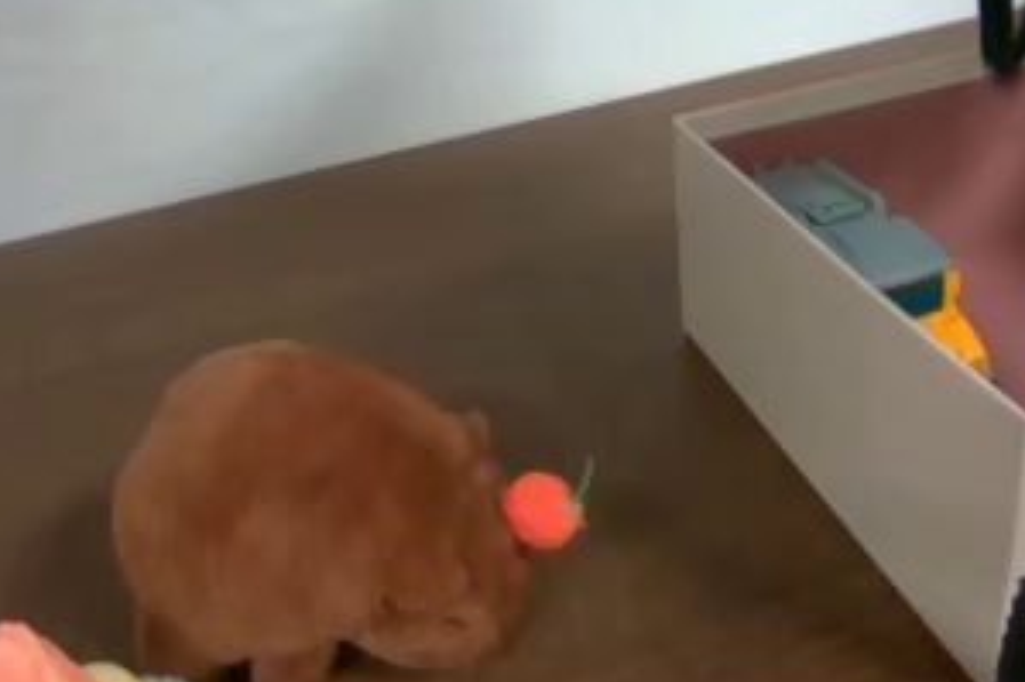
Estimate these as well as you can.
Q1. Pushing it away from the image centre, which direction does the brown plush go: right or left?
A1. left

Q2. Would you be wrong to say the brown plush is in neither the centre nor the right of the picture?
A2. no

